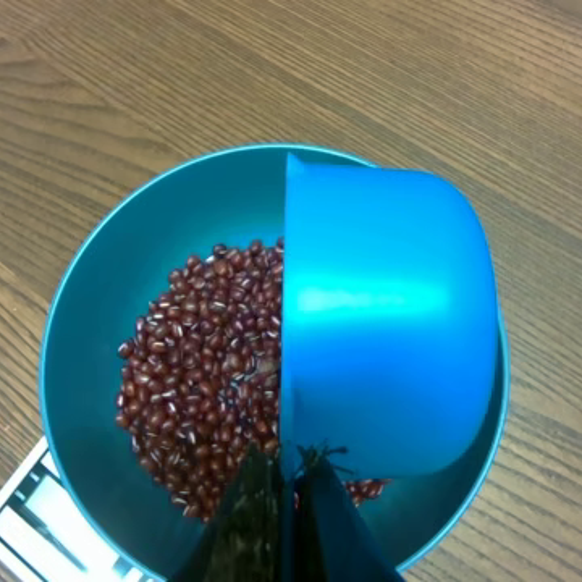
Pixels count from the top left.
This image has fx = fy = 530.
How far forward is the bowl at (209, 202), measured from the fingertips along where the gripper points, in mm? Reply in plain English. -> About 152 mm along the axis.
How far forward is the small blue scoop, measured from the fingertips along where the gripper points, in mm? Reply in plain English. -> About 26 mm along the axis.
Looking at the image, is the small blue scoop situated on the gripper's left or right? Reply in plain English. -> Confirmed: right.
Shift needed to aim at the bowl at (209, 202), excluding any forward motion, in mm? Reply in plain English. -> Translate 40 mm left and 10 mm up.
